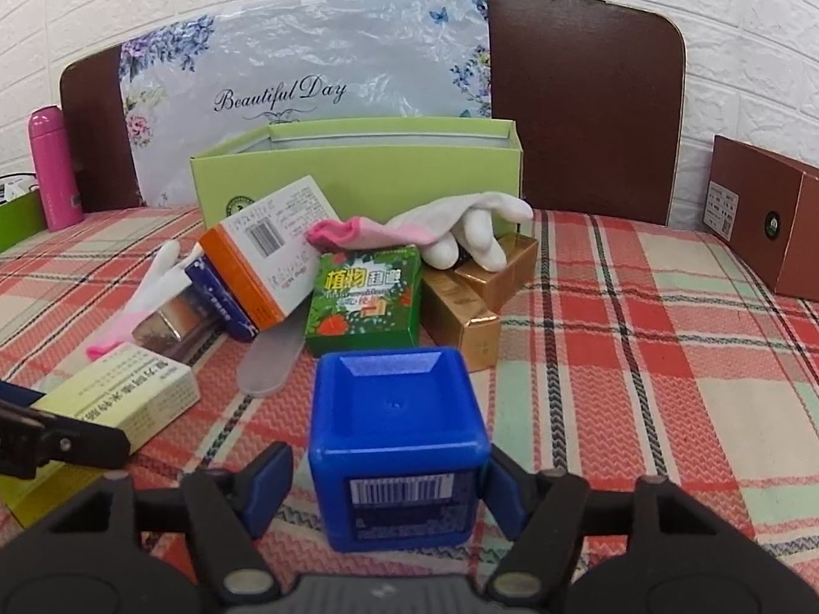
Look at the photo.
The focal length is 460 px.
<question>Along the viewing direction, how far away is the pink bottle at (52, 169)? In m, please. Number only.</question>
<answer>0.510</answer>
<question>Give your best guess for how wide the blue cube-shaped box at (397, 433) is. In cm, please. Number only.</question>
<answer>4.6</answer>
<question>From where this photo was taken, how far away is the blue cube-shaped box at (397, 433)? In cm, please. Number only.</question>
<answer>11.5</answer>
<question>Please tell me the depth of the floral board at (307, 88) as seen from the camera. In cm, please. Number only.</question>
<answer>44.7</answer>
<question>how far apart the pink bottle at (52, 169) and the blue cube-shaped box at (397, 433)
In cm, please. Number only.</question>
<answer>69.0</answer>
